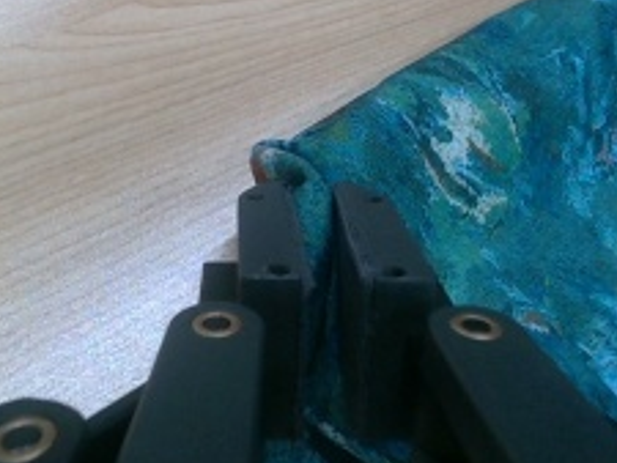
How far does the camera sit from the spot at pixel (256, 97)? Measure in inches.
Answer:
about 6.3 in
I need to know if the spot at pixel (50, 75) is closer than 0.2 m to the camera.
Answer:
yes
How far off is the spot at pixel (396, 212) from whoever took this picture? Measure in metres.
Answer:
about 0.097 m
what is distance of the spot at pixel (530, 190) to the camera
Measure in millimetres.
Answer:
about 149 mm
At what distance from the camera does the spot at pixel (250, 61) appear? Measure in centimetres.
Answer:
about 16.5 cm
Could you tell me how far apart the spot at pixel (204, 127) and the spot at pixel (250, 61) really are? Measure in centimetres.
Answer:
about 2.7 cm
